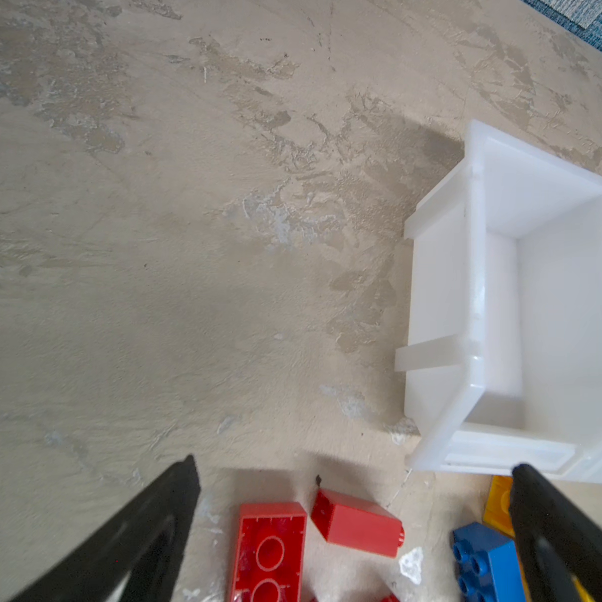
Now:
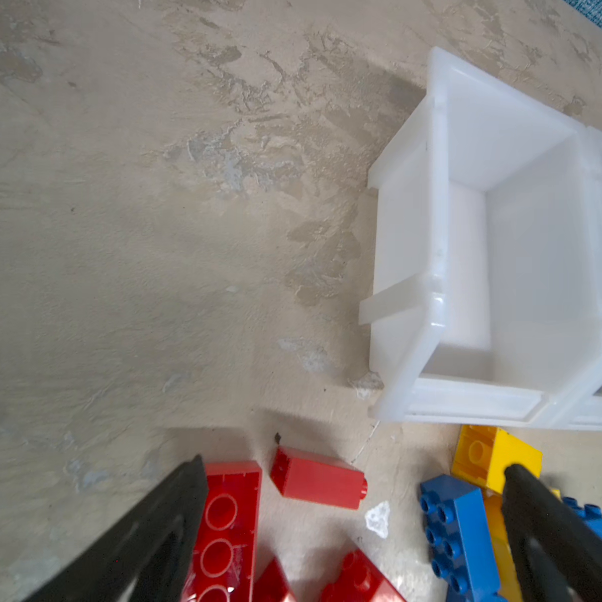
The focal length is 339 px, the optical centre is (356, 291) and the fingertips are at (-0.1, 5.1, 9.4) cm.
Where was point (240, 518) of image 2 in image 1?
[286, 560]
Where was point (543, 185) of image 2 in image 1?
[576, 239]
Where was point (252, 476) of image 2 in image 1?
[298, 520]
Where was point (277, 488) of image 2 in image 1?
[320, 532]
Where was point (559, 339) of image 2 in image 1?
[593, 394]
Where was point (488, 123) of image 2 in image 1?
[521, 183]
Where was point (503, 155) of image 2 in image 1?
[535, 208]
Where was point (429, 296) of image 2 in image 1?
[468, 358]
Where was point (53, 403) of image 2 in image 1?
[125, 442]
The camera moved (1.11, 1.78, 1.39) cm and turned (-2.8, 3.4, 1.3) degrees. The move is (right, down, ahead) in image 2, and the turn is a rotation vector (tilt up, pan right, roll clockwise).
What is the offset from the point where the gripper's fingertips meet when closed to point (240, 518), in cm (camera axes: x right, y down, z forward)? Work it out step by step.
Same point in image 1: (286, 560)
Lens distortion: small
With the camera's turn undone = (286, 560) rotated by (2.8, -3.4, -1.3) degrees = (274, 539)
Parallax in x = 274 - 240 = 34 px
Pixels from centre = 274 - 356 = -82 px
Depth = (focal length * move right - pixels from centre * move ahead) / parallax = (339 * 1.11 - (-82) * 1.39) / 34 = (376.29 - (-113.98)) / 34 = 490.27 / 34 = 14.4 cm
Right of the camera ≈ -4.9 cm
Down from the camera ≈ 9.0 cm
Offset = (right, down, depth) - fingertips = (-4.9, 9.0, 14.4) - (-0.1, 5.1, 9.4) = (-4.8, 3.9, 5.0) cm
Between the fingers? no
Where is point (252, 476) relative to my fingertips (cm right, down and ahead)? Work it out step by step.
Same point in image 1: (298, 520)
Lens distortion: small
With the camera's turn undone = (298, 520) rotated by (2.8, -3.4, -1.3) degrees = (284, 500)
Parallax in x = 284 - 252 = 32 px
Pixels from centre = 284 - 356 = -72 px
Depth = (focal length * move right - pixels from centre * move ahead) / parallax = (339 * 1.11 - (-72) * 1.39) / 32 = (376.29 - (-100.08)) / 32 = 476.37 / 32 = 14.9 cm
Right of the camera ≈ -4.6 cm
Down from the camera ≈ 7.6 cm
Offset = (right, down, depth) - fingertips = (-4.6, 7.6, 14.9) - (-0.1, 5.1, 9.4) = (-4.5, 2.5, 5.5) cm
Between the fingers? no
